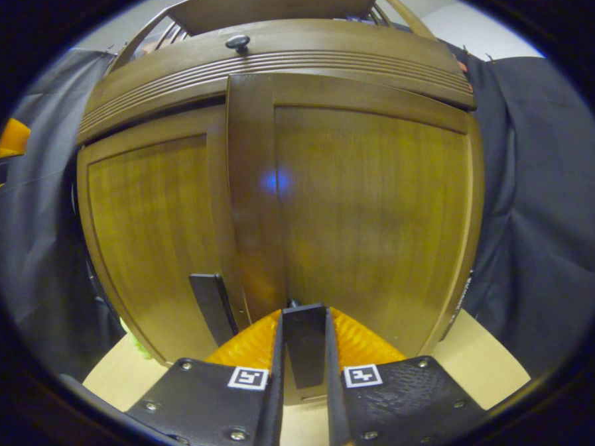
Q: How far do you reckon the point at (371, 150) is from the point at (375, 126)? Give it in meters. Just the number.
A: 0.022
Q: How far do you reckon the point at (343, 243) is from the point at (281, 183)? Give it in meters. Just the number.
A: 0.068
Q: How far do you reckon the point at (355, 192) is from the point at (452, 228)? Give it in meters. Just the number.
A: 0.116
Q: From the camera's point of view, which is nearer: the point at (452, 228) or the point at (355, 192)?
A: point at (355, 192)
